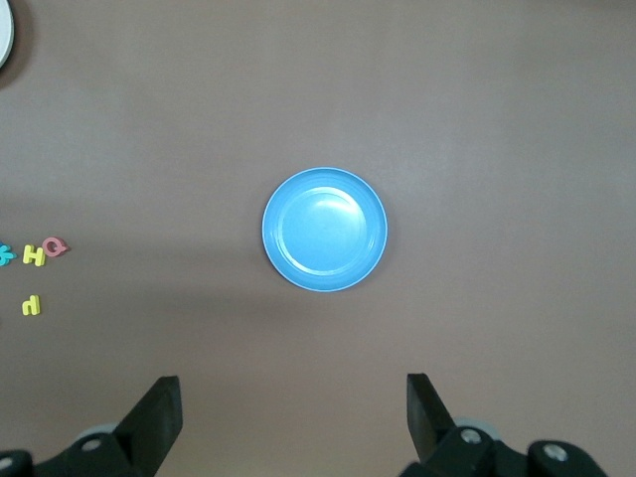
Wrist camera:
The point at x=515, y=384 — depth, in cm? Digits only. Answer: 65.1
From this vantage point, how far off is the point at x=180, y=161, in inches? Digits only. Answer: 24.6
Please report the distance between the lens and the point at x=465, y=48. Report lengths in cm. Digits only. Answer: 60.1
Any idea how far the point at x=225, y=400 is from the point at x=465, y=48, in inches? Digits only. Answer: 27.7
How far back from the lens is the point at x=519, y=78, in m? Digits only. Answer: 0.604
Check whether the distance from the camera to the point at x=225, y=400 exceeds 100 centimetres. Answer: No
